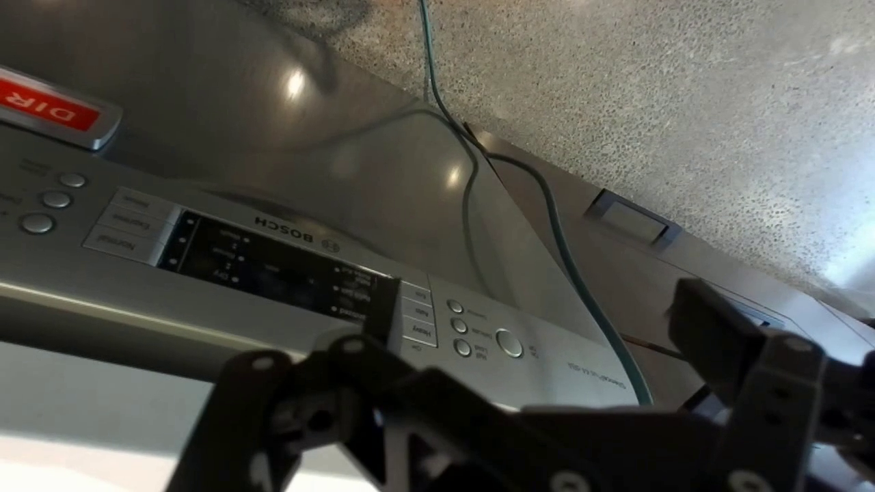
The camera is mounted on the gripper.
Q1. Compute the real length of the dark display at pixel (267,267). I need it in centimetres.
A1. approx. 10.7 centimetres

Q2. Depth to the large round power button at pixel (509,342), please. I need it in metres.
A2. approx. 0.332 metres

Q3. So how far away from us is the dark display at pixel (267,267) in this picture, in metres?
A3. approx. 0.264 metres

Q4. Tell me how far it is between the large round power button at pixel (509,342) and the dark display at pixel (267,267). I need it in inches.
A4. approx. 6.4 inches

